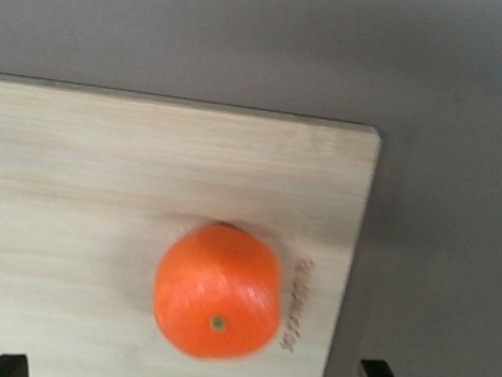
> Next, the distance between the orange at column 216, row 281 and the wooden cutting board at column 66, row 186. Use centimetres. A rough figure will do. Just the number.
11
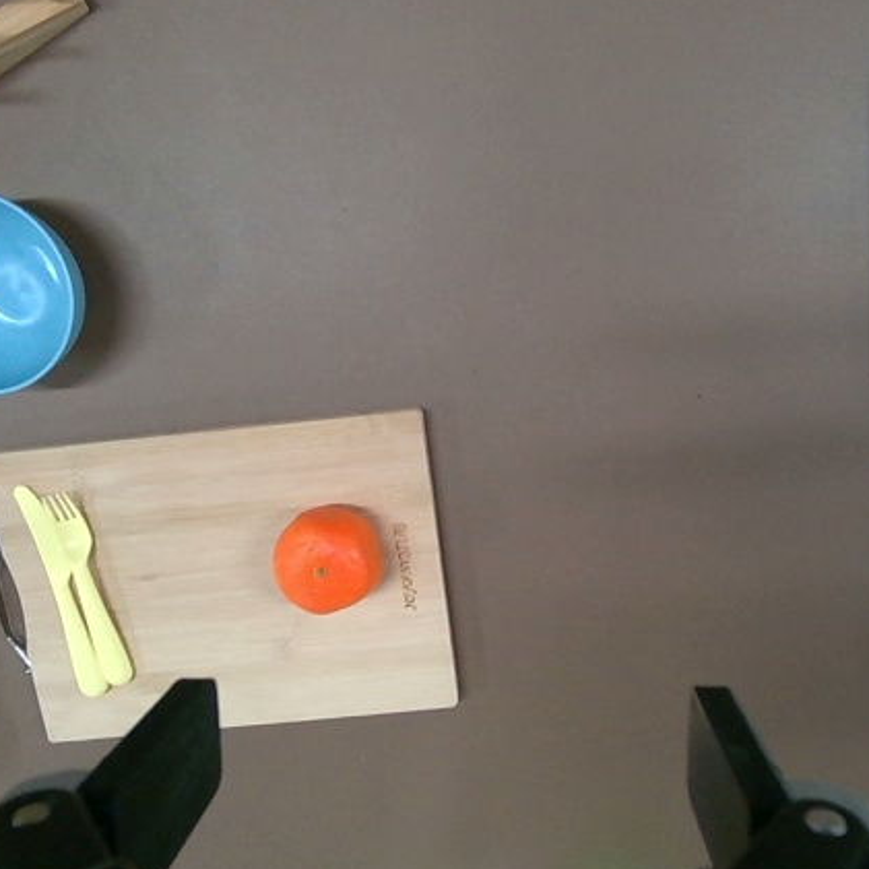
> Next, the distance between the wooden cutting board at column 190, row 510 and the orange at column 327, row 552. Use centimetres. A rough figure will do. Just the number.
13
